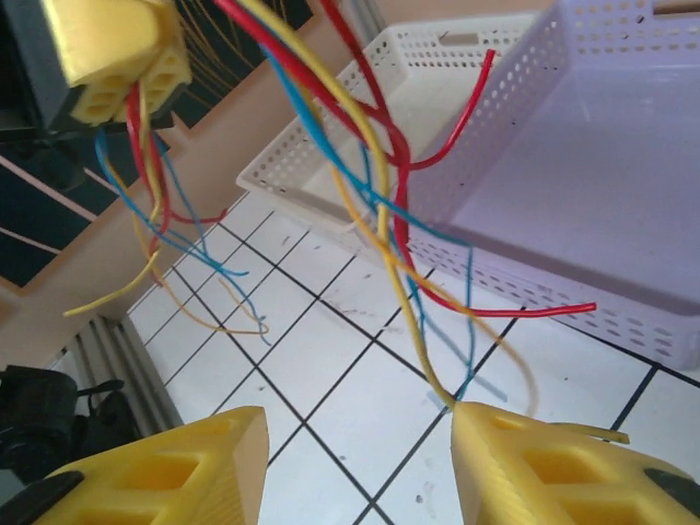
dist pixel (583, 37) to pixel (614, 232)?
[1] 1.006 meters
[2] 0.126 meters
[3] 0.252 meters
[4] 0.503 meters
[3] 0.252 meters
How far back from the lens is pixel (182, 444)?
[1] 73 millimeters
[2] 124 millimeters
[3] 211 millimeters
[1] 73 millimeters
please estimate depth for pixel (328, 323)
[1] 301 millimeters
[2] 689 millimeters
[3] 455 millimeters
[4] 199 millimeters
[3] 455 millimeters
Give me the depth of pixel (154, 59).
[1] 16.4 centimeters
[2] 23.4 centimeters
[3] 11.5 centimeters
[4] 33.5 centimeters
[1] 16.4 centimeters
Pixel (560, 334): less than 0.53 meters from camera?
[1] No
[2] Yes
[2] Yes
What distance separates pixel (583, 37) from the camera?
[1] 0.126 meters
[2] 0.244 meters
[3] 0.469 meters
[3] 0.469 meters
